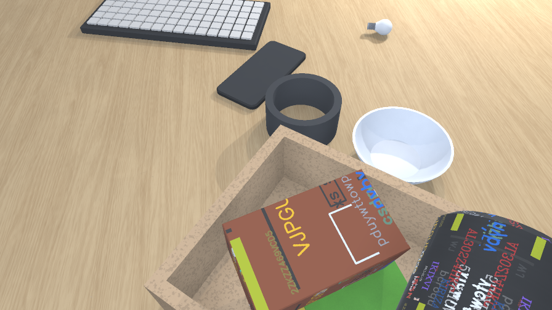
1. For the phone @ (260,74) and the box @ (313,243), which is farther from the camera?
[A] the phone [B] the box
[A]
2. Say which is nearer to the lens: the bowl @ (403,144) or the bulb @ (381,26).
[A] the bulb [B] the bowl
[B]
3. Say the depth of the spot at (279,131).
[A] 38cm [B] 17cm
[A]
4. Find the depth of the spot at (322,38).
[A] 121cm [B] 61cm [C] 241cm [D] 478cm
[B]
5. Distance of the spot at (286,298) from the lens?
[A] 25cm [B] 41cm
[A]
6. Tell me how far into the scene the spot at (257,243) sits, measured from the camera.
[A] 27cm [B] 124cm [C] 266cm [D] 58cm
[A]
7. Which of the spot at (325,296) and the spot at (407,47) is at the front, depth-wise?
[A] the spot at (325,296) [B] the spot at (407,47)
[A]
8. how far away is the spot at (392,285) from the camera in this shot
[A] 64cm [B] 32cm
[B]
